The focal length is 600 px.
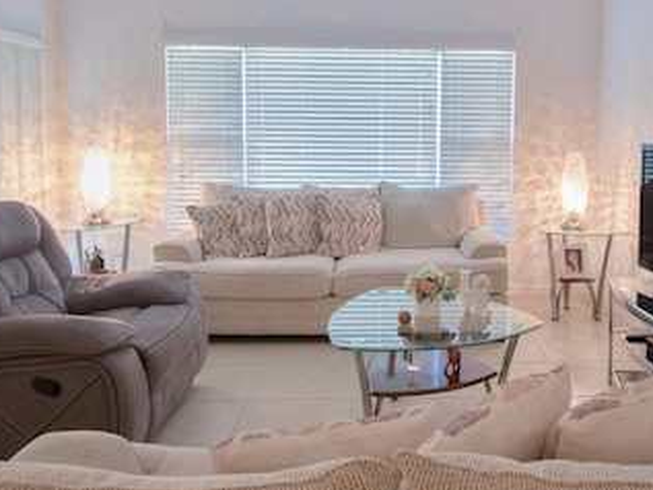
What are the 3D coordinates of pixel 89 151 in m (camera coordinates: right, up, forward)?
(-1.64, 0.69, 4.37)

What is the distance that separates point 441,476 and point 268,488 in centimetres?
23

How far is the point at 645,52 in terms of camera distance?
351 centimetres

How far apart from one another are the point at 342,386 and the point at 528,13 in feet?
10.1

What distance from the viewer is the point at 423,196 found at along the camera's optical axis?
4.23 metres

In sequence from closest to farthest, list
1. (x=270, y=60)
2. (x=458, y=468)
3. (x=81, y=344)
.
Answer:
(x=458, y=468) → (x=81, y=344) → (x=270, y=60)

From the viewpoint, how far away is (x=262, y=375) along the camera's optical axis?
10.8 feet

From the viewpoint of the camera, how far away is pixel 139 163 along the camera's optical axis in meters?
4.74

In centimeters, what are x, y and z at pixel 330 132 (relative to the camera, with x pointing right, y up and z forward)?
(5, 89, 462)

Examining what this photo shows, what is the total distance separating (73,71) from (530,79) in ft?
11.4

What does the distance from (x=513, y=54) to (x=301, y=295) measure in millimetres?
2470

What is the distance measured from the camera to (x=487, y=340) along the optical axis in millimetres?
2447

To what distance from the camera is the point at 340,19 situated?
4382 millimetres

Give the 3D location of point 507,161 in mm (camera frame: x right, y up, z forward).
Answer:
(1449, 666, 4539)

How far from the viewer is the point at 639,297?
8.71 ft

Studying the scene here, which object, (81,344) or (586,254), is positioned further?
(586,254)

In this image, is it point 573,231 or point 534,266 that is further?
point 534,266

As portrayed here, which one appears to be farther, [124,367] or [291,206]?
[291,206]

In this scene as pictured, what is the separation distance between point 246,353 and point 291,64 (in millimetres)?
2205

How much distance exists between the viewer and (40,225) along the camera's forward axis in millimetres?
3040

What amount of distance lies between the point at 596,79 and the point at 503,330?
2.75m

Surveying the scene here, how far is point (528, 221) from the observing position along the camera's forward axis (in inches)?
181

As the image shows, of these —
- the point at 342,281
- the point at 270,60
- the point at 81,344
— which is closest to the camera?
the point at 81,344
